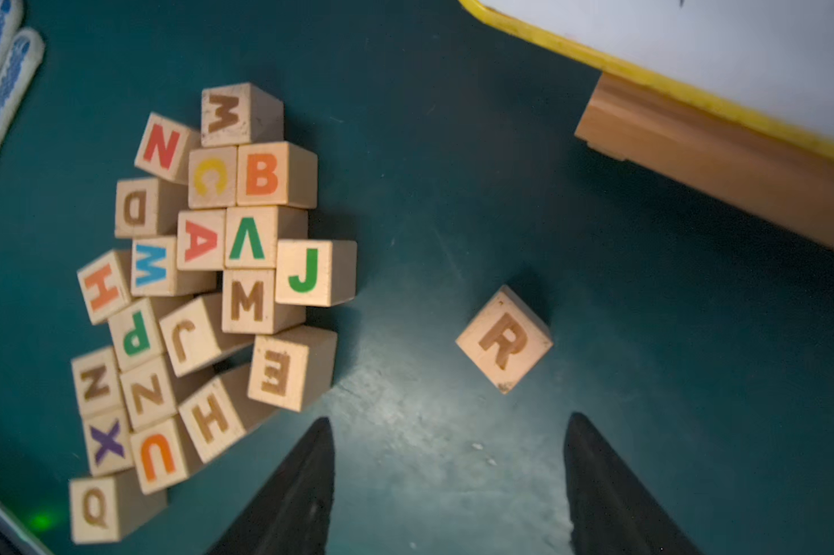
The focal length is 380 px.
**Question:** relative position of the whiteboard at [780, 24] wrt fingertips in gripper coords
In cm, please.
**Answer:** 9.8 cm right, 8.9 cm up and 6.8 cm forward to reach the whiteboard at [780, 24].

